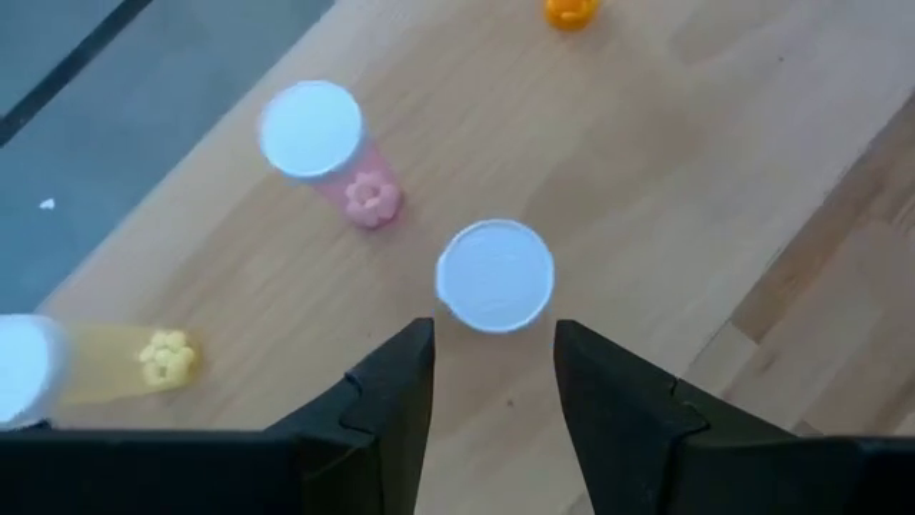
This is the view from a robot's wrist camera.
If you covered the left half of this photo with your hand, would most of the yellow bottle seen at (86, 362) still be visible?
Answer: no
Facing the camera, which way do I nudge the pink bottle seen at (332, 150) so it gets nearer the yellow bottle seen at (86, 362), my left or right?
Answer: right
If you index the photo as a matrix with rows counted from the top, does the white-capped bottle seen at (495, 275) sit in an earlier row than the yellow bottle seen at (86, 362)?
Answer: yes
